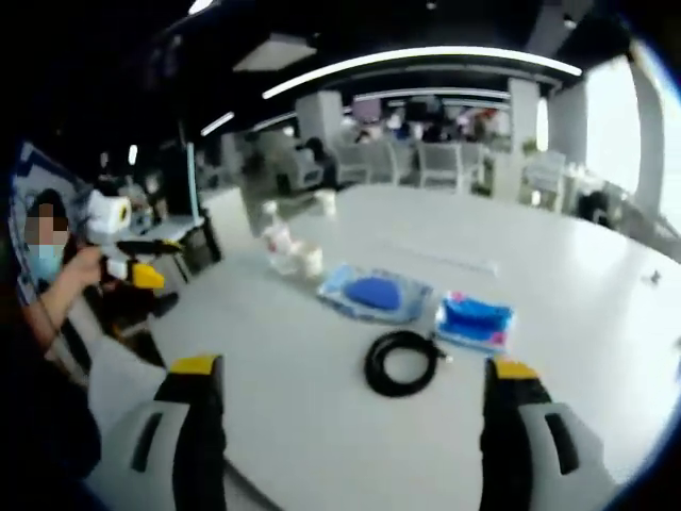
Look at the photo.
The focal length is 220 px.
Where along the depth axis is the spot at (243, 342), counting from the camera?
(A) 7.7 cm
(B) 3.5 cm
(C) 16.8 cm
(D) 36.5 cm
Answer: D
Where along the depth axis is the spot at (200, 287), counting from the camera?
(A) 53.1 cm
(B) 96.7 cm
Answer: A
Where along the depth axis is the spot at (304, 294), counting from the camera?
(A) 46.7 cm
(B) 73.5 cm
Answer: A
Where along the depth axis is the spot at (260, 138), counting from the camera?
(A) 174.8 cm
(B) 107.7 cm
(C) 283.8 cm
(D) 460.8 cm
Answer: D
